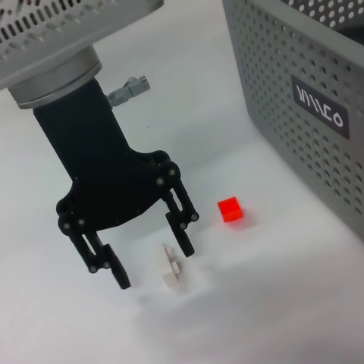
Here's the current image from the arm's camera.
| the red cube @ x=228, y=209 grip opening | 1.5cm. |
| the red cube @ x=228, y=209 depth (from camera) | 36.8cm. |
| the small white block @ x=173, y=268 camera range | 35.3cm. |
